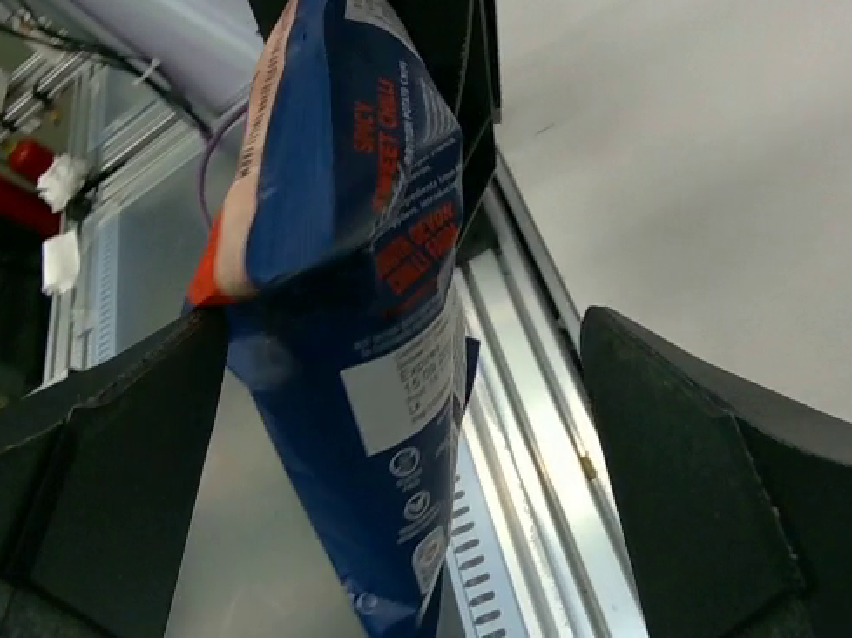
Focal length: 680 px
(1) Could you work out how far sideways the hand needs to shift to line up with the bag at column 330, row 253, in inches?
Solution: Just about 0.5 in to the left.
